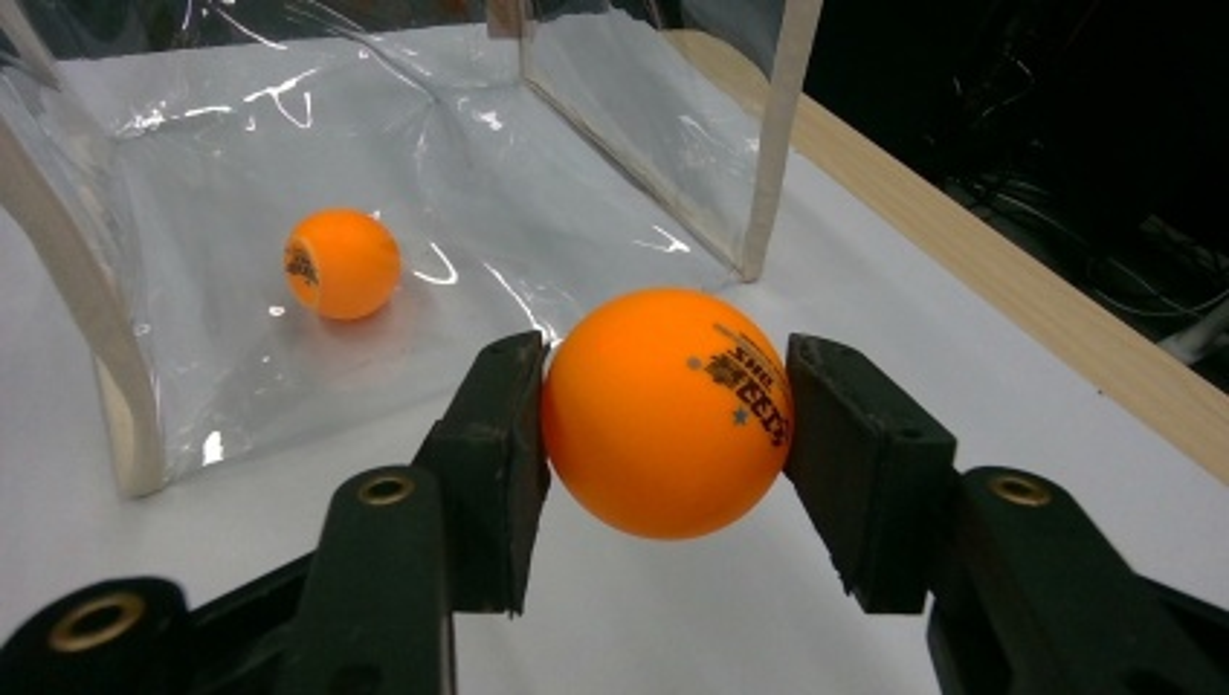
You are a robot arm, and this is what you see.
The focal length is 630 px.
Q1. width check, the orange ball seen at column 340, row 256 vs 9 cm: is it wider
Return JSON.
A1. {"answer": false}

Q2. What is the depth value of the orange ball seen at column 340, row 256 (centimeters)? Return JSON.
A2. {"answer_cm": 21.7}

